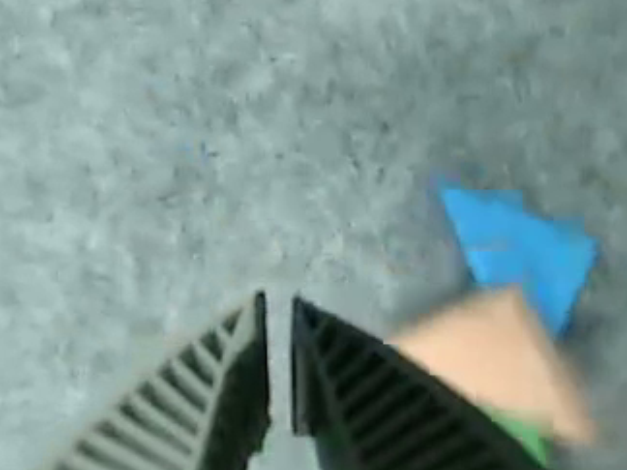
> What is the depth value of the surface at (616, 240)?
Approximately 6.8 in.
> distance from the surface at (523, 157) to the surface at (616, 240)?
1.0 in or so.
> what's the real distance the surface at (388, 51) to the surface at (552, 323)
Estimated: 2.5 in.
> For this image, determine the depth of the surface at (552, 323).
Roughly 6.6 in.
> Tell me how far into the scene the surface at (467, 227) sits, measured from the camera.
6.6 in.
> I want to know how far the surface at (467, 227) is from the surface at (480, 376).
Best guess: 1.1 in.
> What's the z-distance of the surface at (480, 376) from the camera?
6.5 in from the camera.
